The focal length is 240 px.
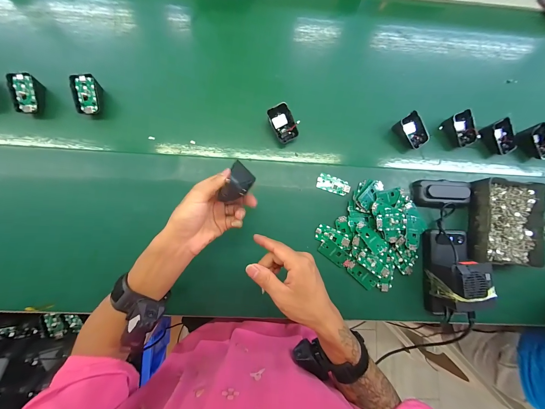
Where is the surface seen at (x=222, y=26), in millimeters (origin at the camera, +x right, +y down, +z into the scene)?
(-126, -449, 595)

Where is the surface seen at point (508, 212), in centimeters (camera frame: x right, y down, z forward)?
(46.5, 1.5, 46.7)

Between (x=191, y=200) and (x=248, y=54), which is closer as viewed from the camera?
(x=191, y=200)

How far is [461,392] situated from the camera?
1259mm

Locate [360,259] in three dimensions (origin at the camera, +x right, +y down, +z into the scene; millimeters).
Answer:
(162, 102, 436)

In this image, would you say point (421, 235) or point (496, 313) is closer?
point (421, 235)

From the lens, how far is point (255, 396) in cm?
27.4

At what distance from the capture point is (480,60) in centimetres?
52.9

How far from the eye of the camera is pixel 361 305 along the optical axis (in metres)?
0.449

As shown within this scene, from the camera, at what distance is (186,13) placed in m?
0.562

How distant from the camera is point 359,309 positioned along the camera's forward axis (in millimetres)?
449

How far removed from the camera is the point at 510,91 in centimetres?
51.7

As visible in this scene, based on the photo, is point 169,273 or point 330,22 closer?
point 169,273

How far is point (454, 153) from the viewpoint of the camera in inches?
19.80

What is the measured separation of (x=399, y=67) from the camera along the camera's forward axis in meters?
0.523

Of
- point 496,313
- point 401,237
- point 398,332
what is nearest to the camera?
point 401,237

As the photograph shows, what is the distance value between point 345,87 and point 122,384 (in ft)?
2.301

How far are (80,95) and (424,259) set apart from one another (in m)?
0.722

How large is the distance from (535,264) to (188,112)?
83.5 centimetres

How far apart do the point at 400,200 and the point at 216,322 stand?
456mm

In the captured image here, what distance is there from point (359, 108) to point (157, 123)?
50.8cm

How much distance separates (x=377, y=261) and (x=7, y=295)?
0.887 m

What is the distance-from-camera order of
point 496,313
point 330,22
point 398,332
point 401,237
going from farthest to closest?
point 398,332 > point 496,313 > point 330,22 > point 401,237
